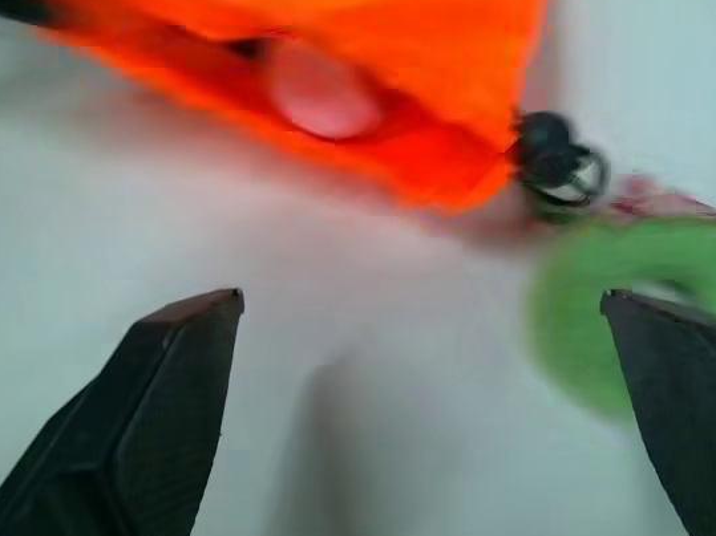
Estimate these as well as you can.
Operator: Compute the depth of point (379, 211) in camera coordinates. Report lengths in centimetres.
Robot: Approximately 15.4 cm
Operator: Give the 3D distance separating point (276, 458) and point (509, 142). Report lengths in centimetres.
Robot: Approximately 10.0 cm
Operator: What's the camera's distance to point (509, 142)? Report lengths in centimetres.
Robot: Approximately 14.2 cm
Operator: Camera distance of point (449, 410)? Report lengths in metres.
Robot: Approximately 0.128 m
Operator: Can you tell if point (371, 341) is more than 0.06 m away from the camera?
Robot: Yes
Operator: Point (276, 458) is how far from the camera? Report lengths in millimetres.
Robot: Approximately 118 mm
